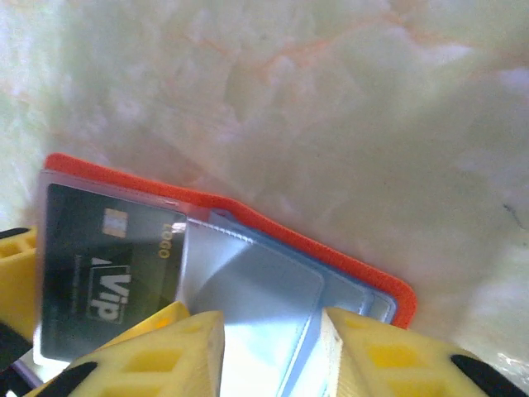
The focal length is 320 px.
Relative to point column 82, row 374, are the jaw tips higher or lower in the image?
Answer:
higher
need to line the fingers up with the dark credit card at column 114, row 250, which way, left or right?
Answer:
left
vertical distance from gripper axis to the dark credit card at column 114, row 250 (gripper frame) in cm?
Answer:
up 0.1
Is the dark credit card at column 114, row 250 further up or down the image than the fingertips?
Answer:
up
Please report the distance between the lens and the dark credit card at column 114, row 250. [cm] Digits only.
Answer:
12.6
